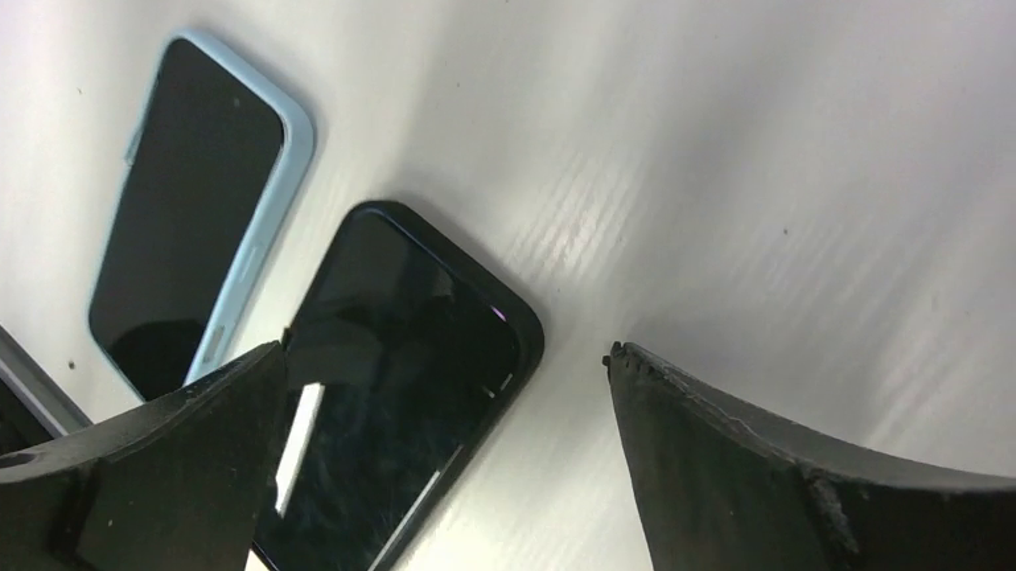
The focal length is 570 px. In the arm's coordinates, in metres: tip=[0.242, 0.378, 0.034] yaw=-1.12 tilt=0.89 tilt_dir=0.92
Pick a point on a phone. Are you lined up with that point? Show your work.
Phone: pixel (404, 368)
Where the gripper would land, going straight down: (476, 342)
Gap right in the picture ≈ -0.024 m
Gap up in the picture ≈ -0.011 m
Picture right, in the arm's axes = (cos(yaw), sin(yaw)) = (cos(-1.12), sin(-1.12)) = (0.436, -0.900)
Picture up, in the arm's axes = (-sin(yaw), cos(yaw)) = (0.900, 0.436)
Move = gap right × picture right + gap up × picture up = -0.024 × (0.436, -0.900) + (-0.011) × (0.900, 0.436) = (-0.020, 0.017) m
New position = tip + move = (0.242, 0.378) + (-0.020, 0.017) = (0.222, 0.395) m
Length of the move = √((-0.020)² + 0.017²) = 0.026 m
Lined up (within 0.02 m)? 0.026 ≥ 0.02, so no
